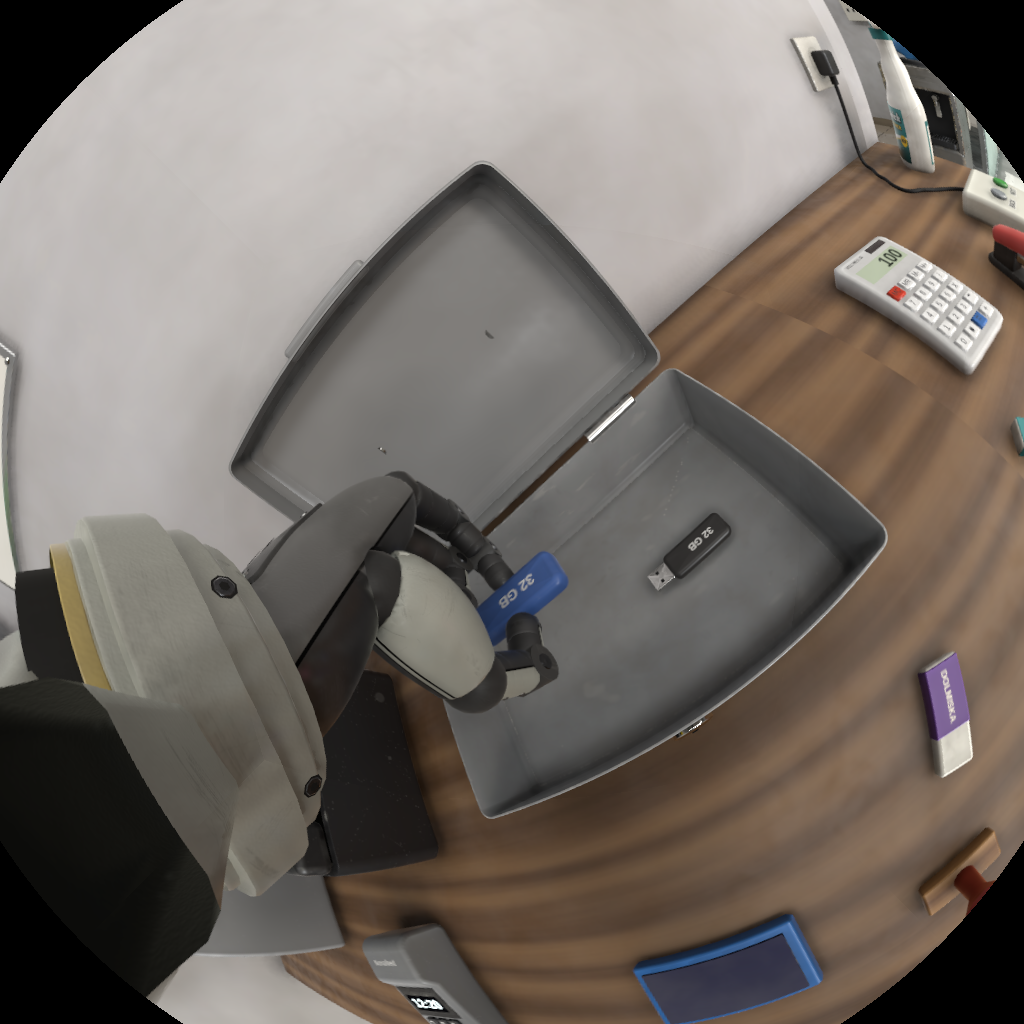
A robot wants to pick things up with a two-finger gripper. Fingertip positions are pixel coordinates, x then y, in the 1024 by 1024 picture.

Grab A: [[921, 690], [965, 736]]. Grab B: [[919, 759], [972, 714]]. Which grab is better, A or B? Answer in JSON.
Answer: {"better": "B", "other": "too_narrow"}

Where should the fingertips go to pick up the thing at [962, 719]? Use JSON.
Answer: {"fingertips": [[911, 733], [974, 693]]}

